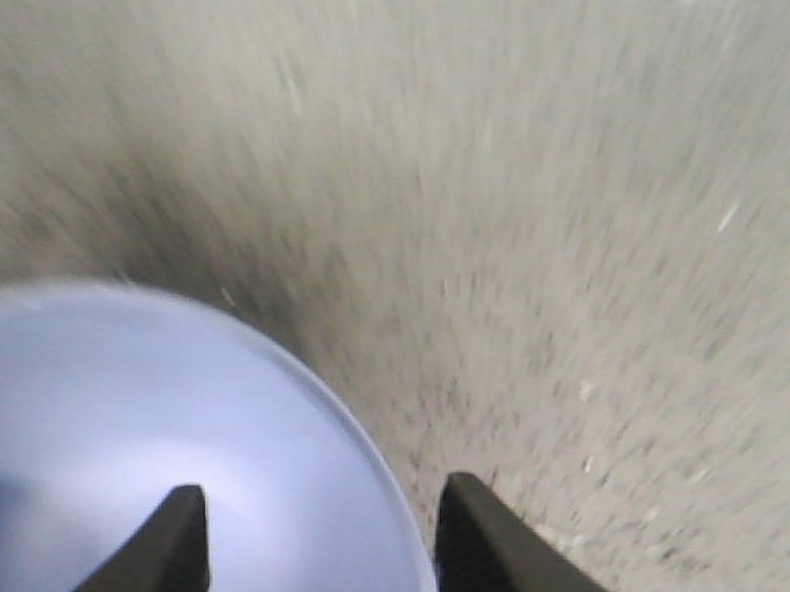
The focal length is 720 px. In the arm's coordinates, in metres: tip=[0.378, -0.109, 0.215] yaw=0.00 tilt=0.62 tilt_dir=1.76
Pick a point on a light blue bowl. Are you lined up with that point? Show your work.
Light blue bowl: at (30, 418)
Spot straight below the gripper: (362, 524)
Offset right in the picture ≈ -0.089 m
Offset up in the picture ≈ 0.031 m
Picture right, in the arm's axes = (cos(yaw), sin(yaw)) = (cos(0.00), sin(0.00)) = (1.000, 0.000)
Picture up, in the arm's axes = (-sin(yaw), cos(yaw)) = (0.000, 1.000)
Move = offset right × picture right + offset up × picture up = -0.089 × (1.000, 0.000) + 0.031 × (0.000, 1.000) = (-0.089, 0.031) m
Goal = tip + move = (0.378, -0.109) + (-0.089, 0.031) = (0.289, -0.078) m
Distance to move = √((-0.089)² + 0.031²) = 0.094 m
Lined up (within 0.02 m)? 0.094 ≥ 0.02, so no
